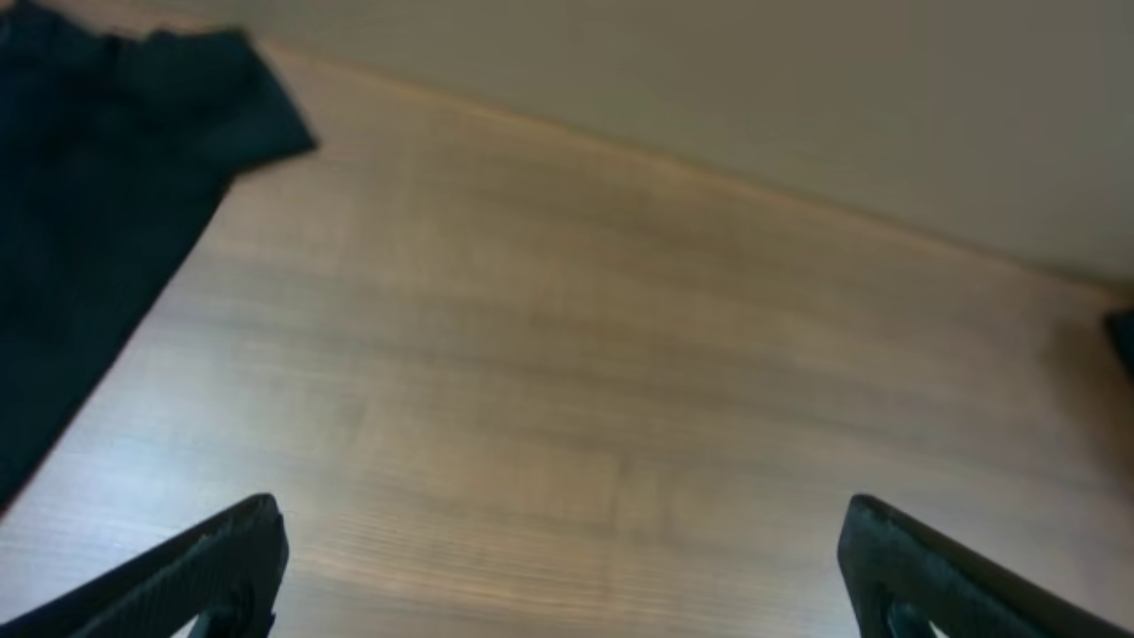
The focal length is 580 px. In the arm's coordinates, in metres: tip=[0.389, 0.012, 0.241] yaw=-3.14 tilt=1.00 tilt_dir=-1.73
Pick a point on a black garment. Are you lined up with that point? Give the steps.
Black garment: pixel (144, 117)
Where the gripper would land if lowered straight down: (452, 609)
Gap right in the picture: about -0.235 m
Gap up in the picture: about 0.283 m
Picture right, in the arm's axes = (cos(yaw), sin(yaw)) = (cos(-3.14), sin(-3.14)) = (-1.000, -0.002)
Picture up, in the arm's axes = (-sin(yaw), cos(yaw)) = (0.002, -1.000)
Move = gap right * picture right + gap up * picture up = -0.235 * (-1.000, -0.002) + 0.283 * (0.002, -1.000) = (0.236, -0.283) m
New position = tip + move = (0.389, 0.012) + (0.236, -0.283) = (0.625, -0.271) m
Distance to move = sqrt(0.236^2 + (-0.283)^2) = 0.368 m
Lined up (within 0.02 m)? 0.368 >= 0.02, so no
